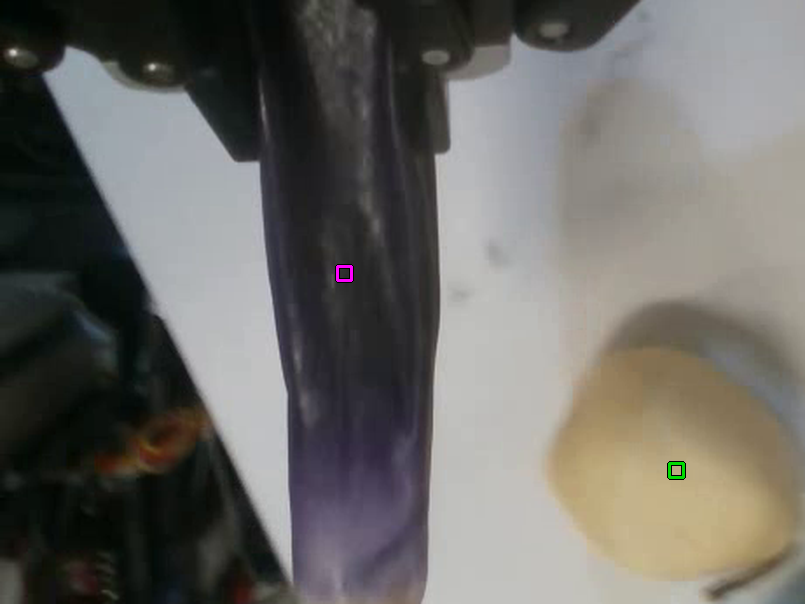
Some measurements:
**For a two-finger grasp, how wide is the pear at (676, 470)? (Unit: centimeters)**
8.7 centimetres

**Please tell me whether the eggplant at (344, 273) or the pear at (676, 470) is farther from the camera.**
the pear

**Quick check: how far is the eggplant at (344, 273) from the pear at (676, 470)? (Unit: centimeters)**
19.7 centimetres

